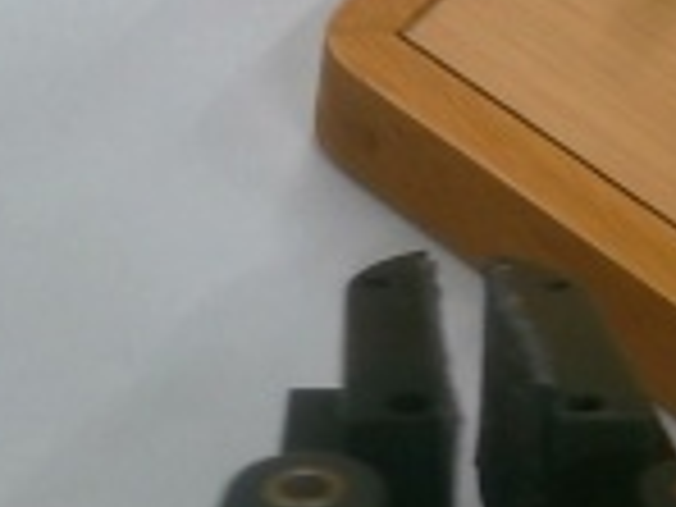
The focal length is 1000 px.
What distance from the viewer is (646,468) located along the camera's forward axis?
0.248 ft

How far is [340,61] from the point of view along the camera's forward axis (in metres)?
0.128

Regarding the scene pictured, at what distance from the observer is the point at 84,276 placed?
0.430ft

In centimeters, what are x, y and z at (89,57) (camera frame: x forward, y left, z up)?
(15.0, 3.6, 2.8)

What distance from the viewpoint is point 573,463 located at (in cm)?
7.7

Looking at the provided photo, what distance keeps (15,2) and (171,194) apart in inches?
1.61

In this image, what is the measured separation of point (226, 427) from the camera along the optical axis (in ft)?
0.400

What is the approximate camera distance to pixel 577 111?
125 millimetres

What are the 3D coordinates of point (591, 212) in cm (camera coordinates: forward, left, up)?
(11.8, -3.0, 0.5)

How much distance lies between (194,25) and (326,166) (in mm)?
32

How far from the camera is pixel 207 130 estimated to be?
146 mm

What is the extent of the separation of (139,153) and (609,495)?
88 mm

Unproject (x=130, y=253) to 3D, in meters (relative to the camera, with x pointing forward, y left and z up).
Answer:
(0.134, 0.027, 0.000)

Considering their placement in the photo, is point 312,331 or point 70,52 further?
point 70,52

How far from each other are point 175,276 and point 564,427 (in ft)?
0.226

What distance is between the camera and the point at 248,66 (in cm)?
15.3

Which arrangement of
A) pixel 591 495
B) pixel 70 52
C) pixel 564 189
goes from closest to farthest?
1. pixel 591 495
2. pixel 564 189
3. pixel 70 52

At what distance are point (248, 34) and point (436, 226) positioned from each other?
0.046m

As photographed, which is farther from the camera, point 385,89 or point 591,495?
point 385,89

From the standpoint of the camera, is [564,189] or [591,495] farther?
[564,189]

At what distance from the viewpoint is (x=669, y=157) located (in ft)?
0.402

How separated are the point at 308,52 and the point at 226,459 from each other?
6.6cm

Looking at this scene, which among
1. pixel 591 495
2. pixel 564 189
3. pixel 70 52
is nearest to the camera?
pixel 591 495
